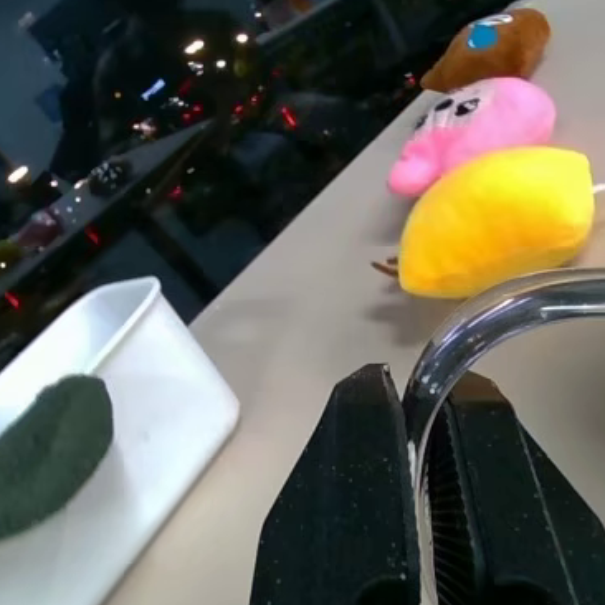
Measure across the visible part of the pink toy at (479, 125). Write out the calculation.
Real size ≈ 9.2 cm
Edges: (399, 158), (549, 97)
Size in pixels = √((549 - 399)² + (158 - 97)²) = 162 px
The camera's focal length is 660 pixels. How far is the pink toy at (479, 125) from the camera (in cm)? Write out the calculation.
Depth = focal length × real size / size in pixels = 660 × 9.2 / 162 = 37.5 cm
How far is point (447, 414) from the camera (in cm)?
7.8
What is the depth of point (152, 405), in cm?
30.7
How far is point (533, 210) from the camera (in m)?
0.27
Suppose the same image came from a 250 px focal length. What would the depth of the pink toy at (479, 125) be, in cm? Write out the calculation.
Depth = focal length × real size / size in pixels = 250 × 9.2 / 162 = 14.2 cm
